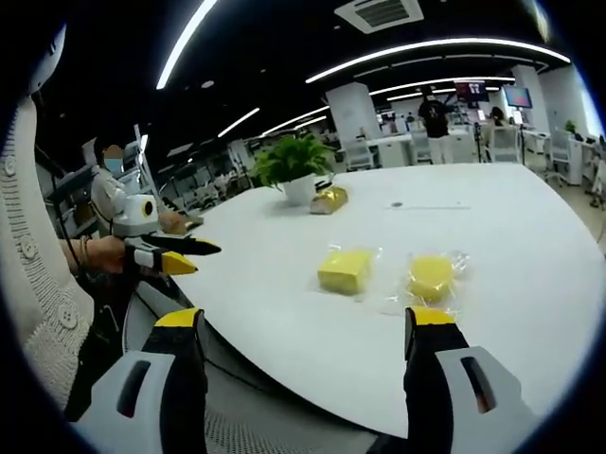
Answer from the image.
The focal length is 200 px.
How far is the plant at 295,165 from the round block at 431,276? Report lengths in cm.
70.5 cm.
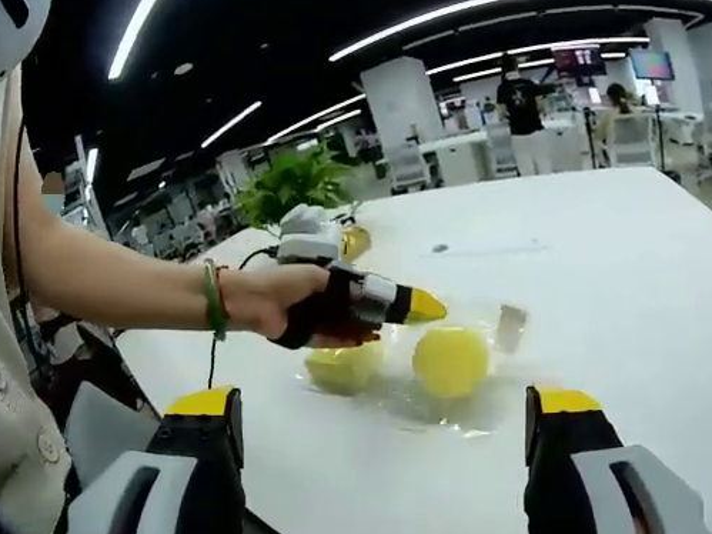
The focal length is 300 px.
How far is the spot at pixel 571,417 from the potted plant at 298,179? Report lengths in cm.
86.4 cm.
